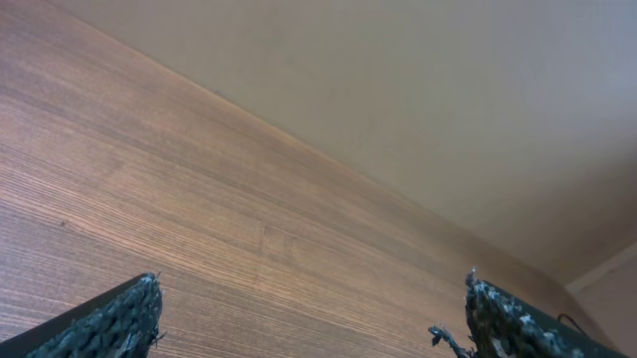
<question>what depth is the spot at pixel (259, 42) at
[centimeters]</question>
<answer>~53.8 centimeters</answer>
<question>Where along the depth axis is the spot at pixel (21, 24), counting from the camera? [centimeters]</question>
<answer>~40.4 centimeters</answer>
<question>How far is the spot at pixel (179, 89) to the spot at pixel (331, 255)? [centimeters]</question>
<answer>~35.0 centimeters</answer>
